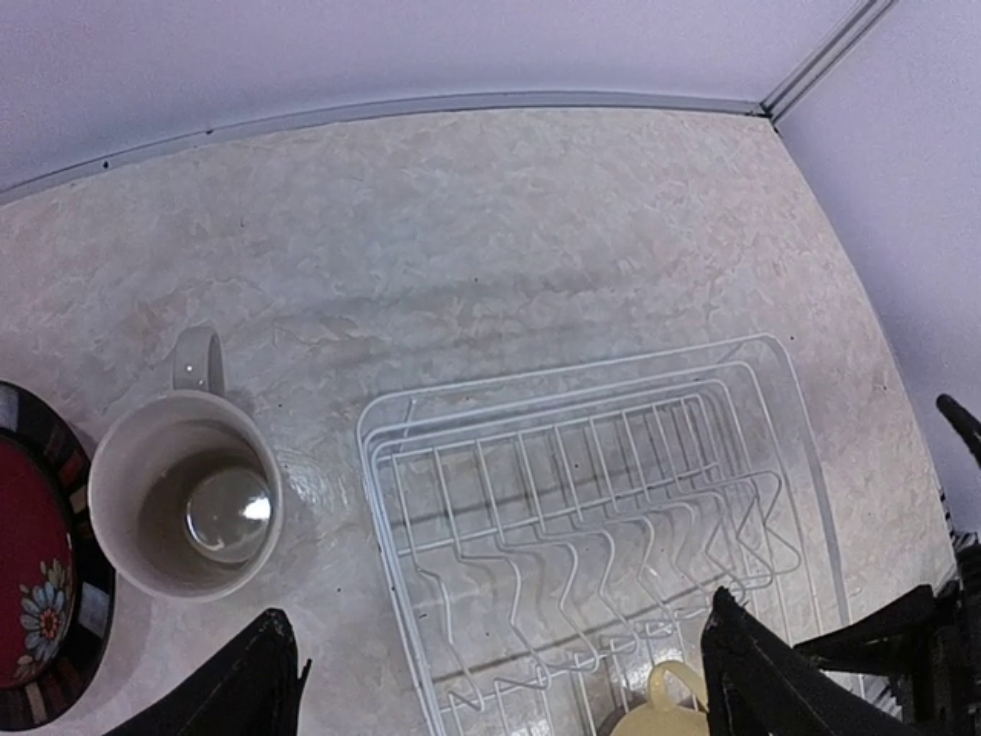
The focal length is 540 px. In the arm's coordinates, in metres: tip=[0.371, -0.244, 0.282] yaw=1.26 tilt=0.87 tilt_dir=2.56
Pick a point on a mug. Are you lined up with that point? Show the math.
Mug: at (659, 716)
Spot straight below the gripper: (375, 587)
Gap right in the image ≈ 0.206 m
Gap up in the image ≈ -0.112 m
Image right, in the arm's axes = (cos(yaw), sin(yaw)) = (cos(1.26), sin(1.26)) = (0.306, 0.952)
Image up, in the arm's axes = (-sin(yaw), cos(yaw)) = (-0.952, 0.306)
Move = gap right × image right + gap up × image up = 0.206 × (0.306, 0.952) + (-0.112) × (-0.952, 0.306) = (0.170, 0.162) m
Target = tip + move = (0.371, -0.244) + (0.170, 0.162) = (0.541, -0.082) m
Length of the move = √(0.170² + 0.162²) = 0.235 m
Lined up (within 0.02 m)? 0.235 ≥ 0.02, so no
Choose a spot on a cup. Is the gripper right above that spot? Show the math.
Cup: at (186, 482)
Spot straight below the gripper: (375, 587)
Gap right in the image ≈ -0.127 m
Gap up in the image ≈ 0.057 m
Image right, in the arm's axes = (cos(yaw), sin(yaw)) = (cos(1.26), sin(1.26)) = (0.306, 0.952)
Image up, in the arm's axes = (-sin(yaw), cos(yaw)) = (-0.952, 0.306)
Move = gap right × image right + gap up × image up = -0.127 × (0.306, 0.952) + 0.057 × (-0.952, 0.306) = (-0.093, -0.103) m
Target = tip + move = (0.371, -0.244) + (-0.093, -0.103) = (0.278, -0.347) m
Length of the move = √((-0.093)² + (-0.103)²) = 0.139 m
Lined up (within 0.02 m)? 0.139 ≥ 0.02, so no
